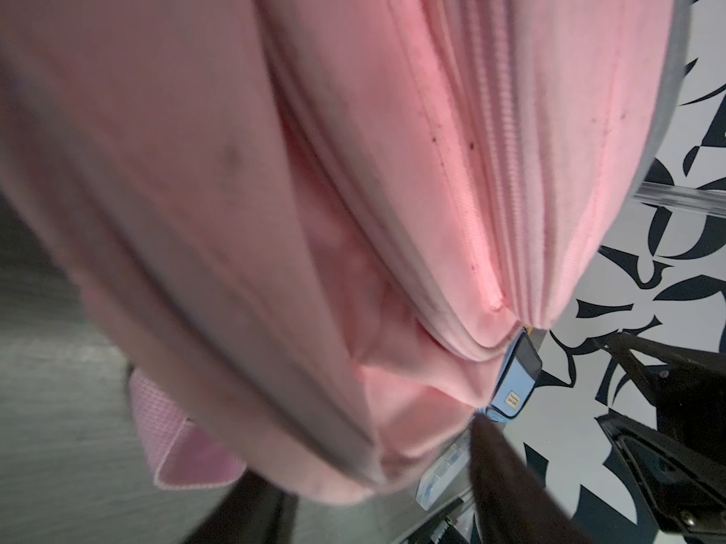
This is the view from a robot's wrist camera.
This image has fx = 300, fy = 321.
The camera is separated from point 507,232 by 9.2 centimeters.
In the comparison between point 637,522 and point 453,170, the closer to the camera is point 453,170.
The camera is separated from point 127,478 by 13.2 centimeters.
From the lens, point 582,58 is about 5.9 centimeters away.
